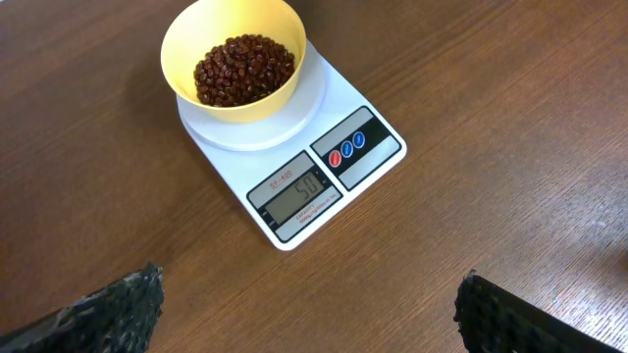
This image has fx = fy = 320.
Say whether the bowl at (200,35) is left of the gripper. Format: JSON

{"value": true}

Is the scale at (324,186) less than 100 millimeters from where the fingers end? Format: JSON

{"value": false}

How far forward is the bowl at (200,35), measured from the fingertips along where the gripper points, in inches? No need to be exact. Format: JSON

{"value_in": 10}

